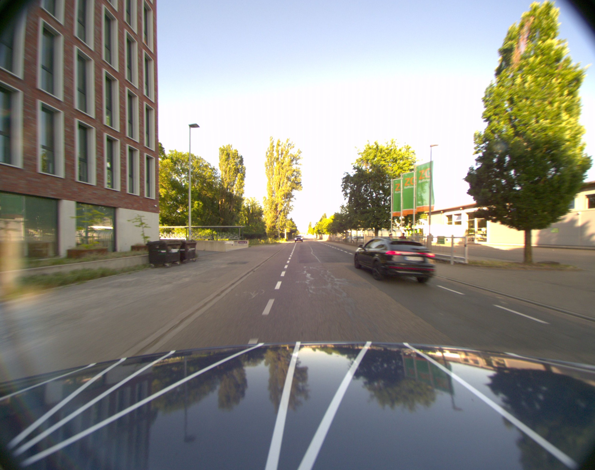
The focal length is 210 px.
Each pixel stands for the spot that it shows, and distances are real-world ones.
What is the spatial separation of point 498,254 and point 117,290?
81.0 feet

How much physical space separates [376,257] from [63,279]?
33.8ft

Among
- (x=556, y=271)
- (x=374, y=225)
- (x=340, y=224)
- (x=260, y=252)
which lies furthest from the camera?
(x=340, y=224)

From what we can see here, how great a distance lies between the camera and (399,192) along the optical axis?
1961 centimetres

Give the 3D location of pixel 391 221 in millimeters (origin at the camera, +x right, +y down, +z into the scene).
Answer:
(10688, -1858, 24151)

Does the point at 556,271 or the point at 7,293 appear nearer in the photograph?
the point at 7,293

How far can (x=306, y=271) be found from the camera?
31.5 feet

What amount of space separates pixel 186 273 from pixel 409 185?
1740 centimetres

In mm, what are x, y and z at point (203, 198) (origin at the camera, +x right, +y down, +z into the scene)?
(-23602, -9540, 51625)

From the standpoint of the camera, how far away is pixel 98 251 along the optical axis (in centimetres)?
884

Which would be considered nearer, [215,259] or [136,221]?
[136,221]

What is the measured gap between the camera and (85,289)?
6.57m

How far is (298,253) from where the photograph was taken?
62.9 feet

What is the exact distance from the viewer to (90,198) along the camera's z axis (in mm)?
10445

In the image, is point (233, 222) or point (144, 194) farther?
point (233, 222)

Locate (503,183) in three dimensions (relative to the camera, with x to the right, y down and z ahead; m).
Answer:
(10.95, -2.89, 11.19)

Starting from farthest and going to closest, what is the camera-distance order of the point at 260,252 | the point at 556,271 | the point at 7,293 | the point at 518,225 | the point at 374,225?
the point at 374,225, the point at 260,252, the point at 518,225, the point at 556,271, the point at 7,293

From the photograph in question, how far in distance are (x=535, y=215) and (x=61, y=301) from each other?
19.4 metres

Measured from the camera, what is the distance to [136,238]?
43.3ft

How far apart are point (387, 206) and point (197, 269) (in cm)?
1992

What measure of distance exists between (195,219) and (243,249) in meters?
24.1

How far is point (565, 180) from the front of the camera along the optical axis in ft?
31.4

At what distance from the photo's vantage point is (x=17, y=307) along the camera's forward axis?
5.08 meters
